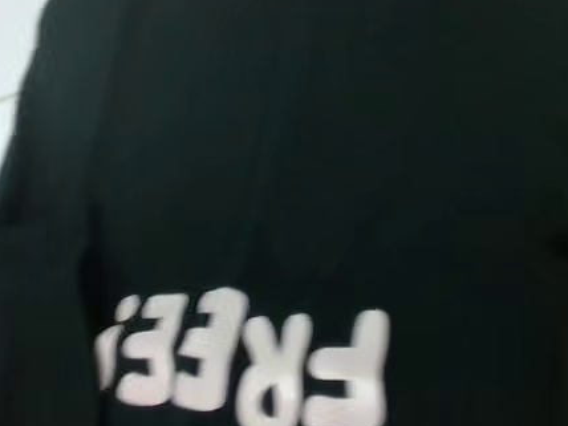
[request] How far does point (112,232) lie from the point of view of this shot?
A. 789 mm
B. 242 mm
C. 134 mm
D. 437 mm
[reply] D. 437 mm
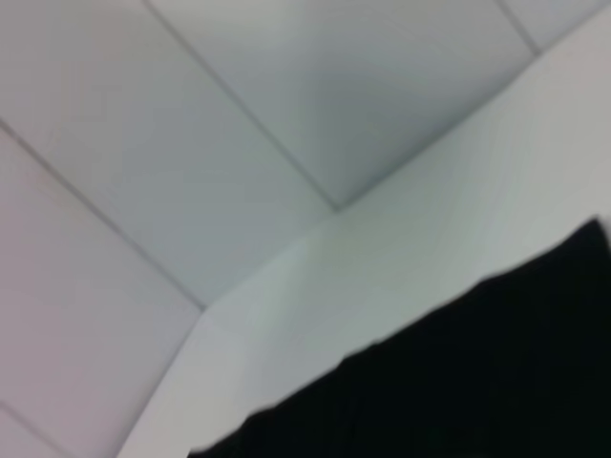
[request] How far does point (535,245) lie from the point of view of this shot?
A. 509 mm
B. 358 mm
C. 252 mm
[reply] A. 509 mm
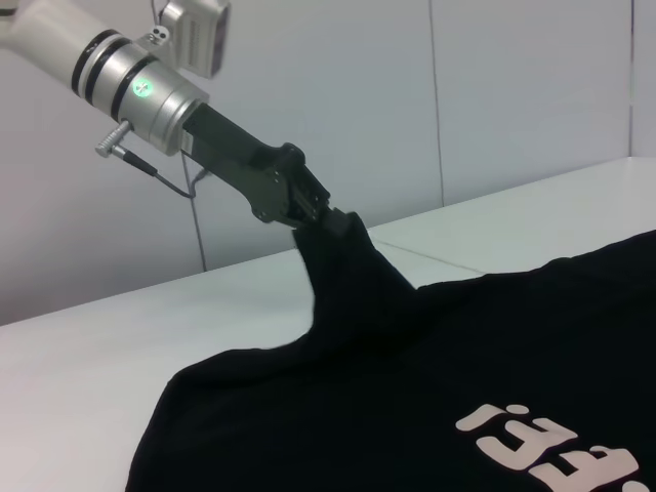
[request] How far does point (203,119) lie from the point of view of this shot?
A. 174 mm
B. 294 mm
C. 499 mm
[reply] C. 499 mm
